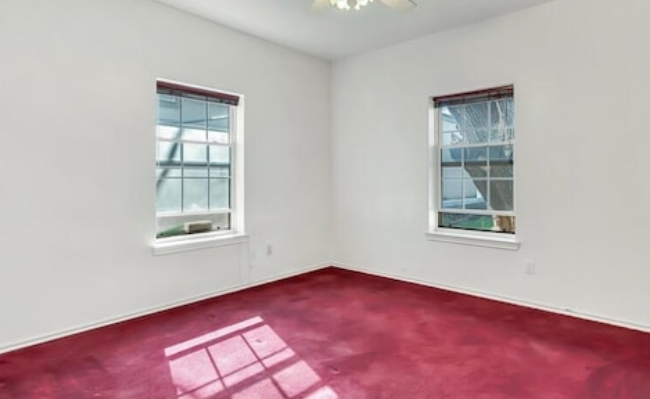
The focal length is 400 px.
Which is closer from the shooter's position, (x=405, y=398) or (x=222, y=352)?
(x=405, y=398)

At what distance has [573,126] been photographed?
11.1 feet

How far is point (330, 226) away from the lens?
5.41m

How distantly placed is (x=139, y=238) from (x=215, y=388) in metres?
1.75

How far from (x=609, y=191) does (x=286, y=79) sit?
3.49 meters

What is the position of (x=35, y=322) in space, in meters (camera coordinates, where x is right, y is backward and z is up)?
(-2.12, -2.93, -0.91)

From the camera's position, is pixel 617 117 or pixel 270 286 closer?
pixel 617 117

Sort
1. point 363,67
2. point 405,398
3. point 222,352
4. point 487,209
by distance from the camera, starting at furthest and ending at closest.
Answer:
1. point 363,67
2. point 487,209
3. point 222,352
4. point 405,398

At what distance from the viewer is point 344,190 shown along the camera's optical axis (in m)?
5.27

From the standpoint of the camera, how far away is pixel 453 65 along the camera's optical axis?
13.7ft

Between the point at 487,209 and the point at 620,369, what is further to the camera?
the point at 487,209

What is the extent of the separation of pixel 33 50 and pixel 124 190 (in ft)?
3.79

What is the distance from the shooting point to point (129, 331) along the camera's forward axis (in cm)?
315

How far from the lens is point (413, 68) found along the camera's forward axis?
4507 mm

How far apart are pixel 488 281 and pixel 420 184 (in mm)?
1276

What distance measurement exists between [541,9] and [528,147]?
1215 mm

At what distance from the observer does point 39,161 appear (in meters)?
2.96

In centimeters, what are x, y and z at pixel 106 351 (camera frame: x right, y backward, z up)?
(-154, -279, -108)

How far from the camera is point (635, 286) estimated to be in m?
3.07

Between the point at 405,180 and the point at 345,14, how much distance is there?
1.87m

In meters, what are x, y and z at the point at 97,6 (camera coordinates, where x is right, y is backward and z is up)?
(-1.79, -3.26, 1.51)

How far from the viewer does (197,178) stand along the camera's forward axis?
13.3 feet

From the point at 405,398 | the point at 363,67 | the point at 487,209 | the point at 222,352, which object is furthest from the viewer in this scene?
the point at 363,67
